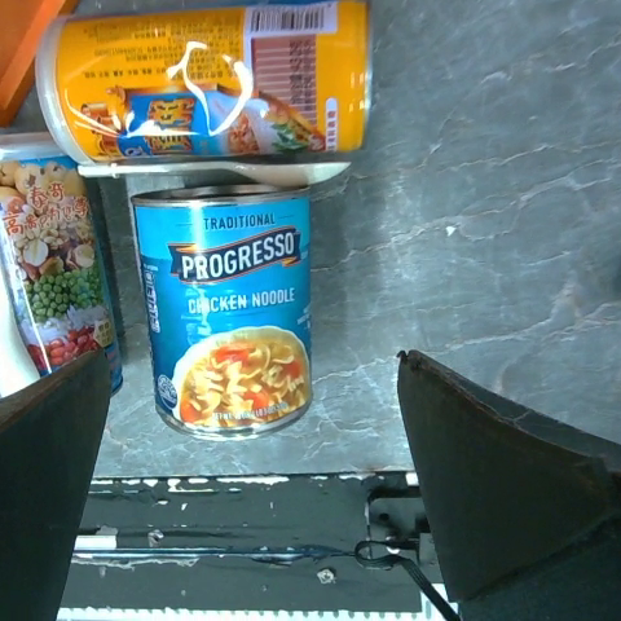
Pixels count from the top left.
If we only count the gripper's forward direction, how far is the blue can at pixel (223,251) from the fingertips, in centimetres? 7.0
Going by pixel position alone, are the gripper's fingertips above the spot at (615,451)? yes
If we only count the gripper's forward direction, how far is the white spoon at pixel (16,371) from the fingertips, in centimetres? 5.2
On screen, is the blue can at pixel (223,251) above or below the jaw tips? above
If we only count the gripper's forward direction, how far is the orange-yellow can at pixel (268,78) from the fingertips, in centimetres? 12.2
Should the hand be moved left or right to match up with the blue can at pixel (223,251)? left
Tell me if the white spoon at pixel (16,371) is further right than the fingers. no
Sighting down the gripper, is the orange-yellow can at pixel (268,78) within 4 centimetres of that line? yes
